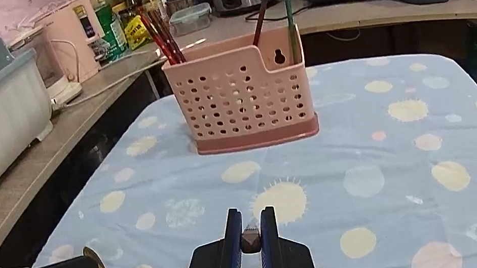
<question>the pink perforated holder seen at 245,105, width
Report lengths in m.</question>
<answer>About 0.180 meters.</answer>
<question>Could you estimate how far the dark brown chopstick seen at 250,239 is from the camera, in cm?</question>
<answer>Somewhere near 11.5 centimeters.</answer>
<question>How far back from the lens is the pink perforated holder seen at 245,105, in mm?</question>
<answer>Estimated at 416 millimeters.</answer>
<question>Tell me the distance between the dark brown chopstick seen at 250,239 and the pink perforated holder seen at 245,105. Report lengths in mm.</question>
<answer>About 313 millimeters.</answer>
